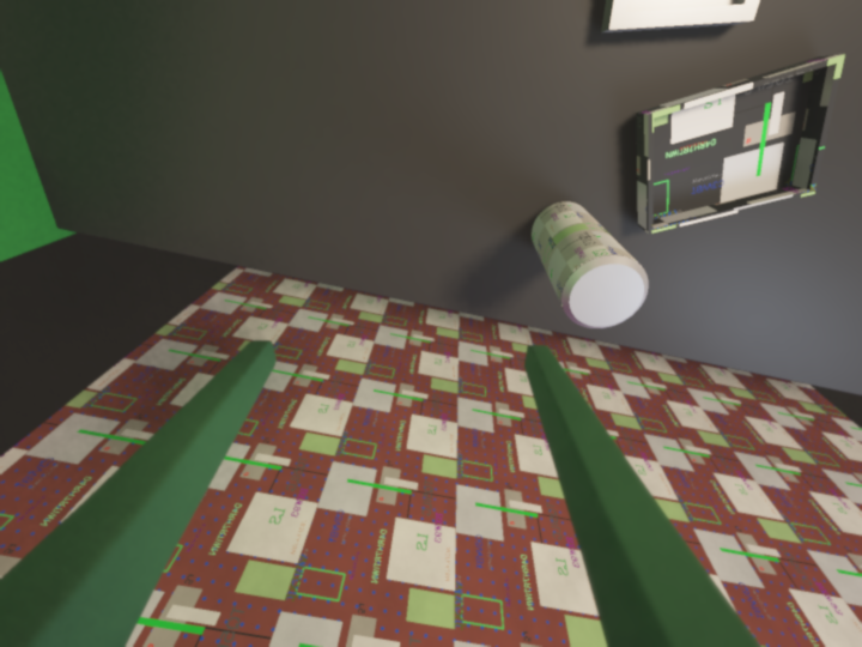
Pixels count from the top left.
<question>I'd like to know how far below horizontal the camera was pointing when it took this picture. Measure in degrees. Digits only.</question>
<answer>57</answer>
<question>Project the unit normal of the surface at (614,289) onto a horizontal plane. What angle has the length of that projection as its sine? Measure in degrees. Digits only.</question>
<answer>0</answer>
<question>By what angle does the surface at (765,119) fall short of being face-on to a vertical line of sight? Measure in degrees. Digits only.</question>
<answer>0</answer>
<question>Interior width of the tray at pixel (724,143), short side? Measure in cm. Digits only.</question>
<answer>9</answer>
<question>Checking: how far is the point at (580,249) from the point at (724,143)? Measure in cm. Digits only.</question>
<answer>18</answer>
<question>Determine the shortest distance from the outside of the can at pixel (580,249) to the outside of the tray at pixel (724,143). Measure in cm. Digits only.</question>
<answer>4</answer>
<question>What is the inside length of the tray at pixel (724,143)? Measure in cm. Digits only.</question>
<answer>12</answer>
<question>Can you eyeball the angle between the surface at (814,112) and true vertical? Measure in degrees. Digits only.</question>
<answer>0</answer>
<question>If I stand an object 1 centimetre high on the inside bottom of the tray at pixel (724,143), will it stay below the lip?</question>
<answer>yes</answer>
